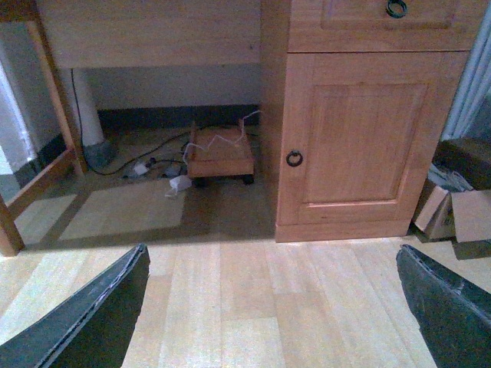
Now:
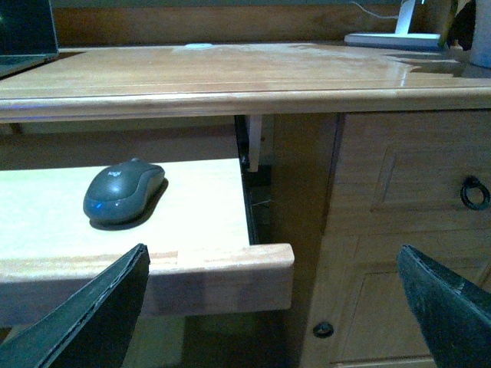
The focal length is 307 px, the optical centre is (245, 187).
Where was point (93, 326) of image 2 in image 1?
on the gripper
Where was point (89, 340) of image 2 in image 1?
on the gripper
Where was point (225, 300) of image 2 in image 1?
moved
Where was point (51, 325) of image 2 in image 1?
on the gripper
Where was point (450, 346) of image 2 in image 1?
on the gripper
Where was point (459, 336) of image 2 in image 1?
on the gripper
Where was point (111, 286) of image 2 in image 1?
on the gripper
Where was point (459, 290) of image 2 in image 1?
on the gripper
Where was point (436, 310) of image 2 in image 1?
on the gripper
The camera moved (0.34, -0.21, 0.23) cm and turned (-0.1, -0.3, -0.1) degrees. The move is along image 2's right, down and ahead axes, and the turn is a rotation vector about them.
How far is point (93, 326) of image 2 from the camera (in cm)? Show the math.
In image 1: it moves with the camera, so can't triangulate
Estimated depth ≈ 7.1 cm
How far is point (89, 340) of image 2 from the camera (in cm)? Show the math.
In image 1: it moves with the camera, so can't triangulate
Estimated depth ≈ 6.9 cm
